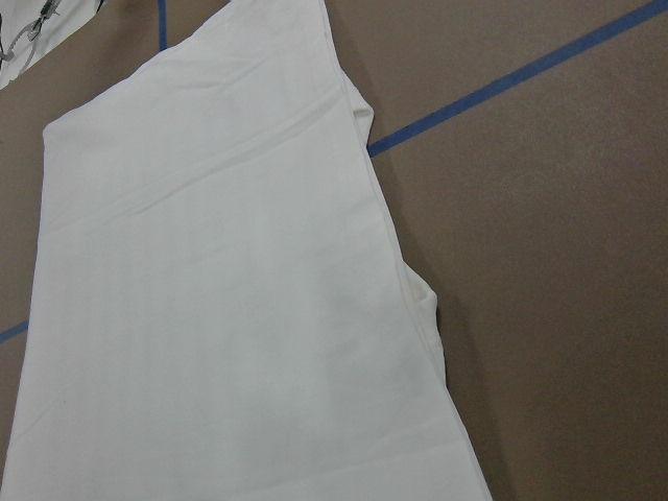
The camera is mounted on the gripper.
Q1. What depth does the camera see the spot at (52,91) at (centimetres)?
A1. Somewhere near 59.1 cm.

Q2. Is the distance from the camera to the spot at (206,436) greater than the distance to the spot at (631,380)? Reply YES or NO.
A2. YES

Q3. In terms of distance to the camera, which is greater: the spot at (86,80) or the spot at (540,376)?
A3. The spot at (86,80), I'd say.

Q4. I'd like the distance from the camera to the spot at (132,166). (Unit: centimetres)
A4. The depth is 44.7 cm.

